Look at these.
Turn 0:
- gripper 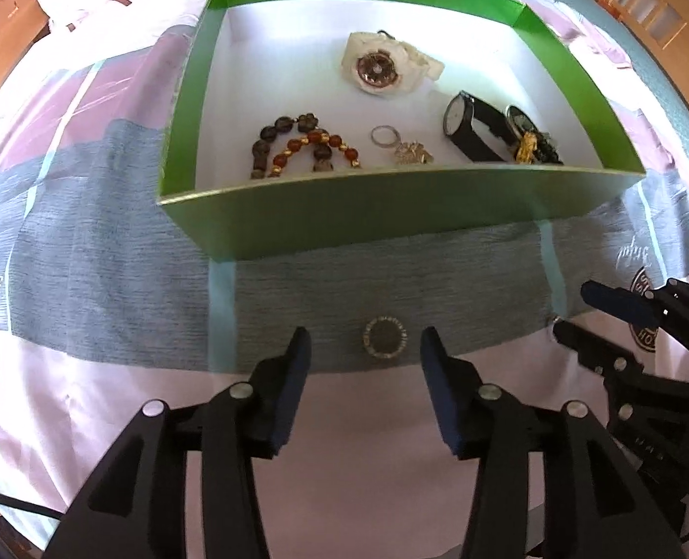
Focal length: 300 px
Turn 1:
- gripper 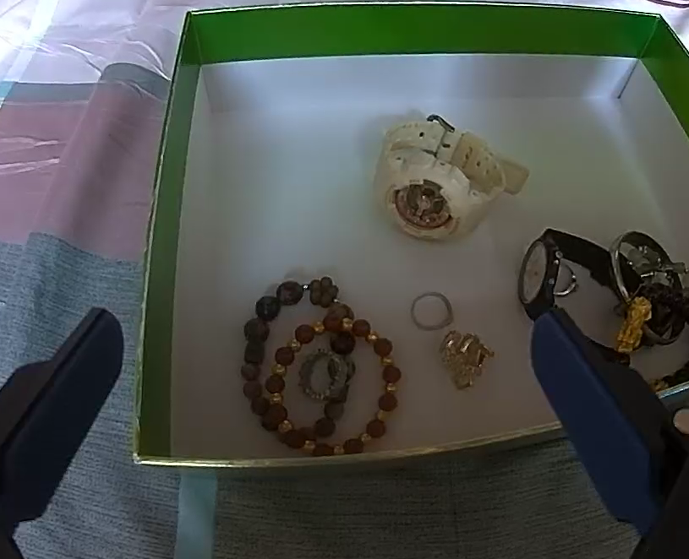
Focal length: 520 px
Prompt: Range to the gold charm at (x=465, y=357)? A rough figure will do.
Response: The camera is 8 inches from the gold charm at (x=465, y=357).

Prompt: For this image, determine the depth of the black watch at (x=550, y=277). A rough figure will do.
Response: Looks like 8 inches.

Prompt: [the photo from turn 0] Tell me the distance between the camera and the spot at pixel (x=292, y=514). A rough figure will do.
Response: I'd say 5 inches.

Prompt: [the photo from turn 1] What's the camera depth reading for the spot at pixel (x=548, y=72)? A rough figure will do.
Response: Depth: 11 inches.

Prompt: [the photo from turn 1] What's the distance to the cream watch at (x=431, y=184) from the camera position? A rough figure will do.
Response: Around 9 inches.

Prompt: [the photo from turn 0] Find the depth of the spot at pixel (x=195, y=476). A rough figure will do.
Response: The spot at pixel (x=195, y=476) sits about 4 inches away.

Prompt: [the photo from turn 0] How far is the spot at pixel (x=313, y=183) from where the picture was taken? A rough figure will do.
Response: Depth: 4 inches.

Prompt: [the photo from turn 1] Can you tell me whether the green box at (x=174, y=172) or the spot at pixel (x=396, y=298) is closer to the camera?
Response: Pretty sure it's the green box at (x=174, y=172).

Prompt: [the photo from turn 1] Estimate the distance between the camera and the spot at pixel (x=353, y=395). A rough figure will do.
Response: Depth: 9 inches.

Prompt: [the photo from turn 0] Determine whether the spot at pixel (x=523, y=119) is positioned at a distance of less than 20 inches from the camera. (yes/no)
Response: yes

